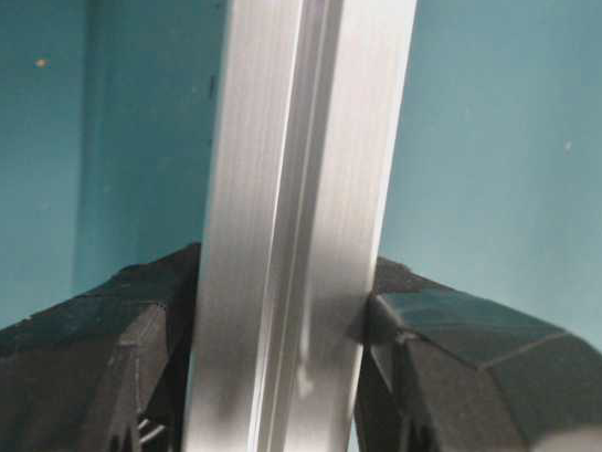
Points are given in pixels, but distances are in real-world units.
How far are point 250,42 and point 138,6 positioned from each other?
3.46 inches

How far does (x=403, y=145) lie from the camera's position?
207 mm

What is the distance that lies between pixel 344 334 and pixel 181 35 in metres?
0.105

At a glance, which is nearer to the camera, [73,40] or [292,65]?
[292,65]

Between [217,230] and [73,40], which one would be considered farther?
[73,40]

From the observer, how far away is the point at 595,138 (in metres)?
0.211

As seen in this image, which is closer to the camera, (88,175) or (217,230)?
(217,230)

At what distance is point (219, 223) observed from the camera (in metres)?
0.115

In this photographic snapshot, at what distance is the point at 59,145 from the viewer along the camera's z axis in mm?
193

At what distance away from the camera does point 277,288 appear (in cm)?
12.0

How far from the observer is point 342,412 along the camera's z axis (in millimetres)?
122

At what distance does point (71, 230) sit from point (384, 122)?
0.116m

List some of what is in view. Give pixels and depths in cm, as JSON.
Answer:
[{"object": "rail", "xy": [297, 229], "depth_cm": 11.8}]

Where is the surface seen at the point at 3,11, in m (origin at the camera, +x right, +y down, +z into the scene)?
(-0.079, -0.057, 0.183)

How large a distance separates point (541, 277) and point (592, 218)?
23 mm

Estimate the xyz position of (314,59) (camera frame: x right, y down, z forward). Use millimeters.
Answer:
(2, -27, 113)

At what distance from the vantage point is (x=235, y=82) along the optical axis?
11.1cm

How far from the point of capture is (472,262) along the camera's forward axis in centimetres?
21.7
